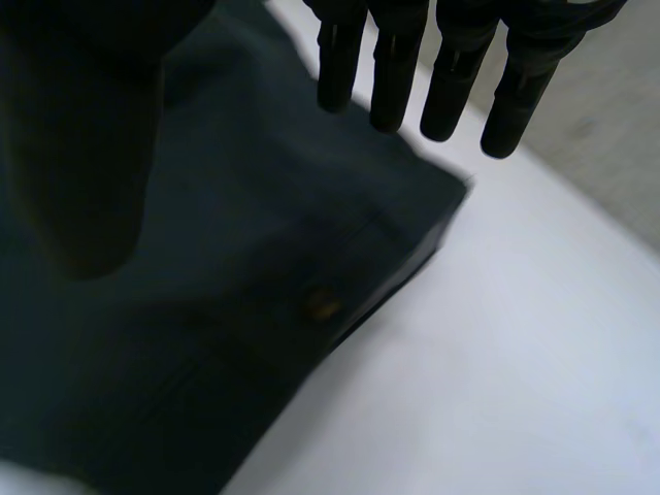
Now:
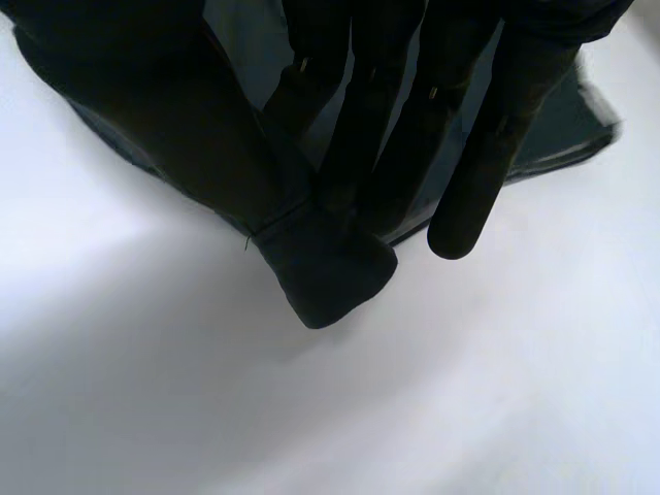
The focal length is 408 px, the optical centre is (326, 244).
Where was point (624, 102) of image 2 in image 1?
[500, 192]
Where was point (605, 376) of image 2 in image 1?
out of view
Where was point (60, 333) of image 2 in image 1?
out of view
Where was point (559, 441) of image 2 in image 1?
out of view
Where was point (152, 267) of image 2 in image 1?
out of view
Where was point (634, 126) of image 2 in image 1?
[516, 212]
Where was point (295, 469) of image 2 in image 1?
out of view
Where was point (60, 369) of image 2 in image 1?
out of view
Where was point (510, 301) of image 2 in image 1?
[464, 456]
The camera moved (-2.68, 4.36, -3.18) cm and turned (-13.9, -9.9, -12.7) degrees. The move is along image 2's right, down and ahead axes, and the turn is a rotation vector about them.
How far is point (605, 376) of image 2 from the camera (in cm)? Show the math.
Match in image 1: out of view, so can't triangulate
Estimated depth ~ 27.9 cm
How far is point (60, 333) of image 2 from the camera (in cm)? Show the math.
Match in image 1: out of view, so can't triangulate
Estimated depth ~ 16.1 cm
